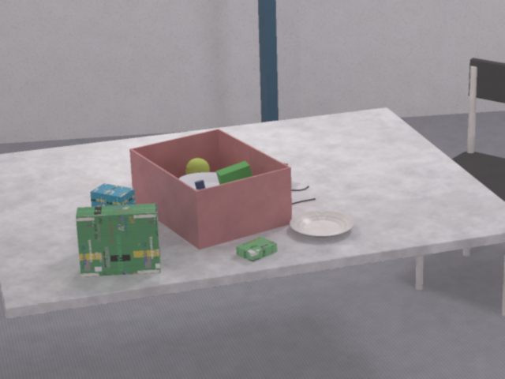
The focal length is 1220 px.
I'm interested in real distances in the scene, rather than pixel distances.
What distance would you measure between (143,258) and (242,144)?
22.85 inches

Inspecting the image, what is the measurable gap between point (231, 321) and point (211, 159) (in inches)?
43.86

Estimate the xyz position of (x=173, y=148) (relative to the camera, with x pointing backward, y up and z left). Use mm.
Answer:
(-3625, 121, 235)

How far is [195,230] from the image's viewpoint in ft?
10.803

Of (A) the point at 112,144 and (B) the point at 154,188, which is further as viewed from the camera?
(A) the point at 112,144

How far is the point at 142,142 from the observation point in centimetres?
409.9

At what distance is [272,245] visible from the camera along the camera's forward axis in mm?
3252

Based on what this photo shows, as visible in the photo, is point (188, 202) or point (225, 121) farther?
point (225, 121)

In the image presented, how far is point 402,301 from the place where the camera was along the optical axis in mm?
4765

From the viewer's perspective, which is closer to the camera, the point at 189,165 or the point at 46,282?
the point at 46,282

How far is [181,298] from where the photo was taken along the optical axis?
484.4 centimetres

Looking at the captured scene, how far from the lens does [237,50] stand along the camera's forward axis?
6.538m

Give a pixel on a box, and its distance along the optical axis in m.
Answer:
(256, 249), 3.230 m

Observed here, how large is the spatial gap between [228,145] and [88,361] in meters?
1.182

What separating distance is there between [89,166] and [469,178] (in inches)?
47.07

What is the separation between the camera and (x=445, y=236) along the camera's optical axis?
3.331 meters

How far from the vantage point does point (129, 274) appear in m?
3.171

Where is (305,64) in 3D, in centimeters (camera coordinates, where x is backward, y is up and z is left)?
(-661.1, 67.6, -28.8)
